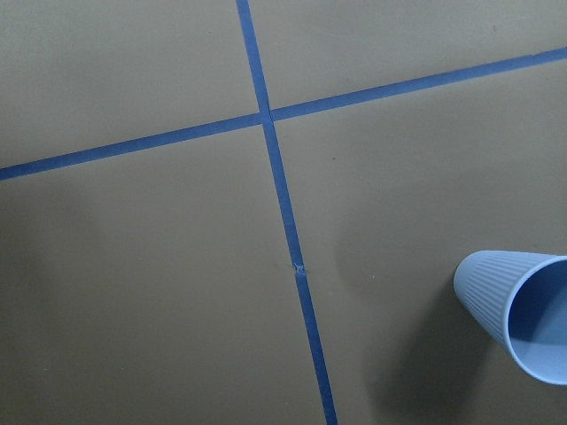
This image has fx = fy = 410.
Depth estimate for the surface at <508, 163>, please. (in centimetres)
35.5

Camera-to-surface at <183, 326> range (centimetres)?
35.9

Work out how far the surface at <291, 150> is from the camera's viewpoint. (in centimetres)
35.2

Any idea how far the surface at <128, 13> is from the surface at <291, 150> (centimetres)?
17.7

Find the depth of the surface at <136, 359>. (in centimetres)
36.0

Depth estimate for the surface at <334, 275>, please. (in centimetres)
35.8

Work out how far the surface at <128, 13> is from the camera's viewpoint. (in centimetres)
34.3

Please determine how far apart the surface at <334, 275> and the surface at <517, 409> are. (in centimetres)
20.6

